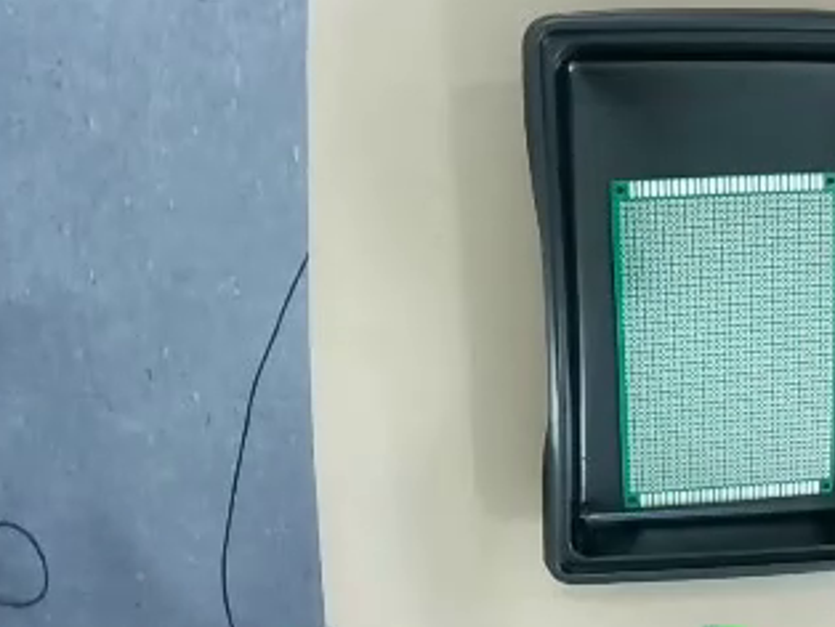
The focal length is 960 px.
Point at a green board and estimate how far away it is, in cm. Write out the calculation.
Pixel: (721, 261)
Opposite edges: (723, 179), (736, 500)
Size in the image = sqrt((736 - 723)^2 + (500 - 179)^2) = 321 px
Real size: about 11.7 cm
Depth = focal length * real size / size in the image = 960 * 11.7 / 321 = 35.0 cm
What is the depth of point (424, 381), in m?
0.339
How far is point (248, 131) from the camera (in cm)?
117.1
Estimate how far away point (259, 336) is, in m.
1.247
